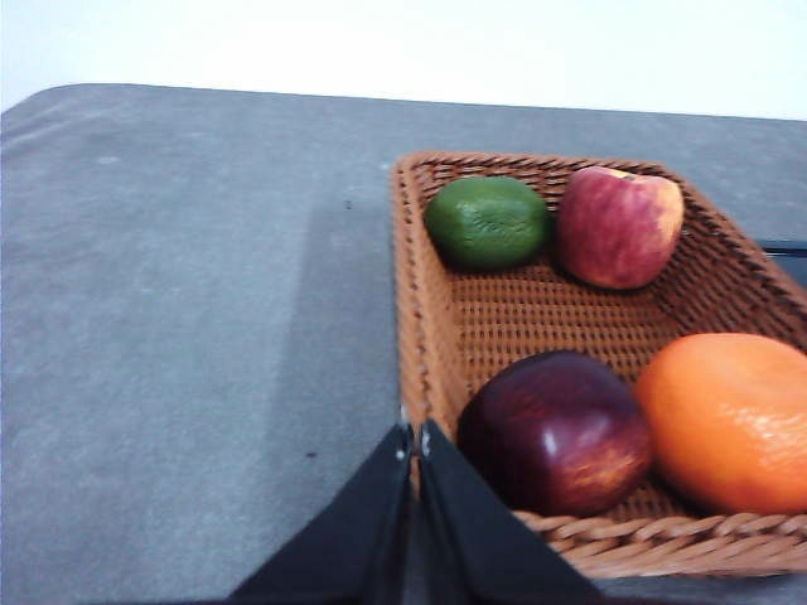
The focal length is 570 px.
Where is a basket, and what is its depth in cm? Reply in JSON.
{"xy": [424, 301], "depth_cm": 24.4}
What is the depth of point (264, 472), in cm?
24.7
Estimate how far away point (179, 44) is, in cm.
64.9
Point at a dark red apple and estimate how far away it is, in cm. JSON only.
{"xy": [555, 434], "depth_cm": 19.0}
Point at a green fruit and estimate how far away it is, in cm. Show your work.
Pixel: (488, 222)
Edge pixels: (486, 177), (490, 270)
Apparent size = √((490 - 486)² + (270 - 177)²) = 93 px
True size ≈ 5.6 cm
Depth = focal length · true size / apparent size = 570 · 5.6 / 93 = 34.3 cm
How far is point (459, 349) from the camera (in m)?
0.302
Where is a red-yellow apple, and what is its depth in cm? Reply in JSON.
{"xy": [617, 227], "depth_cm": 32.2}
